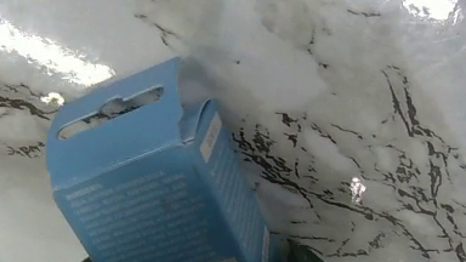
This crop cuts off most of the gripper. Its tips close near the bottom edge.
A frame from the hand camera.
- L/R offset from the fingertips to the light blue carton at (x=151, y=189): Left: 1.0 cm
